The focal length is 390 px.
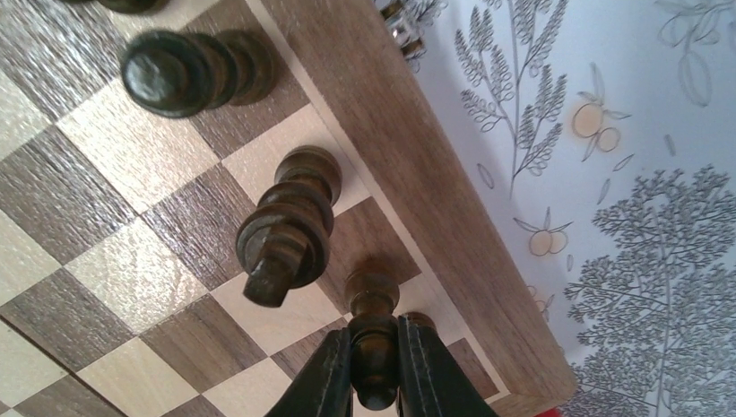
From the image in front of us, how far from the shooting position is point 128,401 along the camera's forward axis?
135 mm

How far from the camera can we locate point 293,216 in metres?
0.065

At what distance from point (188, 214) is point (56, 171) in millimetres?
36

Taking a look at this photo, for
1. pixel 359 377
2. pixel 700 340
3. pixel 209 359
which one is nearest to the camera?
pixel 359 377

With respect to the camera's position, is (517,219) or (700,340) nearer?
(517,219)

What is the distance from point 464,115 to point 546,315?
93mm

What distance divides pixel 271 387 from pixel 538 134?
12.9 cm

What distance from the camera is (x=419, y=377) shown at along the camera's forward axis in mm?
64

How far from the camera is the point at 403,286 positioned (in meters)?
0.122

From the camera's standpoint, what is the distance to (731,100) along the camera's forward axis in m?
0.129

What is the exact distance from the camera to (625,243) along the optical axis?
149 mm

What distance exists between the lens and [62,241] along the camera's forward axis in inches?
4.43

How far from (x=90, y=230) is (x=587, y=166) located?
0.163 metres

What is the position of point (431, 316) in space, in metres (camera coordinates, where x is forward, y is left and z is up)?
(0.128, -0.021, -0.036)

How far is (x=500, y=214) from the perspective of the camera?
142 mm

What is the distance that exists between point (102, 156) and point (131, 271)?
0.117 feet

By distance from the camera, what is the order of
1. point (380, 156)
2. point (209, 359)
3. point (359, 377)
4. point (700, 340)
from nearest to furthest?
point (359, 377), point (380, 156), point (209, 359), point (700, 340)

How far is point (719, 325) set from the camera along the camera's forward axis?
166mm

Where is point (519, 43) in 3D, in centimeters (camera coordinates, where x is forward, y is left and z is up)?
(12.1, -4.8, 5.2)

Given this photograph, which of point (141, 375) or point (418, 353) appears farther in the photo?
point (141, 375)

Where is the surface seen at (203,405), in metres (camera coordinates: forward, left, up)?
(0.137, 0.059, -0.071)

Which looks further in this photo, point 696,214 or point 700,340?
point 700,340
